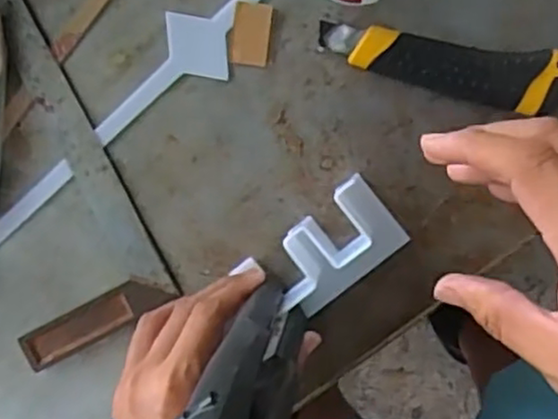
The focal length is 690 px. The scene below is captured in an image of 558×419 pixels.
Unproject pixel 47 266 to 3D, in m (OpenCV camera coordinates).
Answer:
(-0.156, 0.038, 0.483)

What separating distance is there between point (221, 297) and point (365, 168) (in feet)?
0.41

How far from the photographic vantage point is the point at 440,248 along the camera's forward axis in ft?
1.48

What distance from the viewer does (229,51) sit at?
0.45m

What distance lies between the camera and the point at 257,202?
46.3 cm

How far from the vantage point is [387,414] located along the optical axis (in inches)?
48.84

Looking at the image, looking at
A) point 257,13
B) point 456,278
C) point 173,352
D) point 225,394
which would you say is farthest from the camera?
point 257,13

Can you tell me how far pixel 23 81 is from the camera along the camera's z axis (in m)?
0.47

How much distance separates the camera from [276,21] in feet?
1.46

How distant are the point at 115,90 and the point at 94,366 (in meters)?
0.19

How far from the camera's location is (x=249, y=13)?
445 millimetres

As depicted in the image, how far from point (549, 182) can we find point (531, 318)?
0.06 m

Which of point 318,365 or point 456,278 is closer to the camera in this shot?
point 456,278

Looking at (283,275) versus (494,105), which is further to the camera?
(283,275)

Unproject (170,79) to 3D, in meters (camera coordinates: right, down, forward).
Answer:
(-0.072, -0.087, 0.461)

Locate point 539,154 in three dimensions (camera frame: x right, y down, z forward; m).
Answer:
(0.098, -0.020, 0.252)

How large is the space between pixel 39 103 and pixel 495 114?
11.86 inches

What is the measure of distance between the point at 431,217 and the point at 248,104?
0.465 feet

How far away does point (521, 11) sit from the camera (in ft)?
1.40

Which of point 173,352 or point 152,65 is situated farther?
point 152,65

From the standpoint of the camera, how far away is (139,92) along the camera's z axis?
46.3 cm

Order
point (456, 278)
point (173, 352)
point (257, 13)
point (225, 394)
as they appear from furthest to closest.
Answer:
point (257, 13), point (173, 352), point (456, 278), point (225, 394)

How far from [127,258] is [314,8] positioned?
0.21 meters
